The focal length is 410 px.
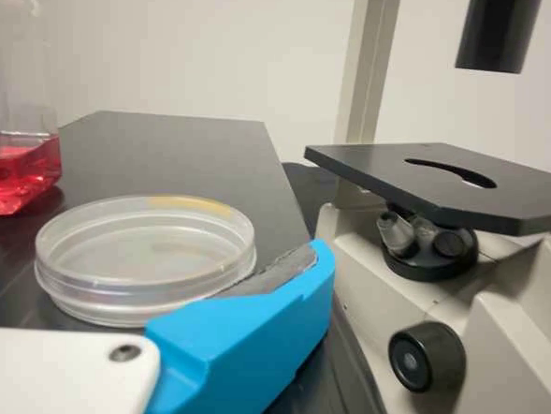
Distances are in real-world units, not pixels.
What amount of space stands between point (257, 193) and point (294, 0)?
0.90m

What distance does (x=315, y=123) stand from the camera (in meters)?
1.19

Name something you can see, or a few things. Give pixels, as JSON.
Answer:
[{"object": "lidded petri dish", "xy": [145, 251]}]

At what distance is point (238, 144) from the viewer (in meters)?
0.55

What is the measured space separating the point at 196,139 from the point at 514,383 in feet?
1.49

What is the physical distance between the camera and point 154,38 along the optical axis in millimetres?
1060

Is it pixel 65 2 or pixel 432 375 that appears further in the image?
pixel 65 2

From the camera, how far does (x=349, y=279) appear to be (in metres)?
0.46

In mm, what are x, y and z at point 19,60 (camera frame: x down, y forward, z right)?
(-88, 246, -155)

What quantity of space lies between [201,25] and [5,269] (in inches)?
39.46

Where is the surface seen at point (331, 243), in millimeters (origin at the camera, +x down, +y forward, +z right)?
(44, 488, 67)

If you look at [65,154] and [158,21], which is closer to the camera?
[65,154]

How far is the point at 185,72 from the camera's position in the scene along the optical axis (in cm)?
109.8

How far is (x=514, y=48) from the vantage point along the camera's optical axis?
1.039ft

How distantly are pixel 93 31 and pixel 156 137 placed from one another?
0.66m

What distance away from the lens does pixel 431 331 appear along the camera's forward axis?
323 mm

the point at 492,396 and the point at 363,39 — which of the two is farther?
the point at 363,39

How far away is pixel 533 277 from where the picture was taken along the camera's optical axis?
0.28 m
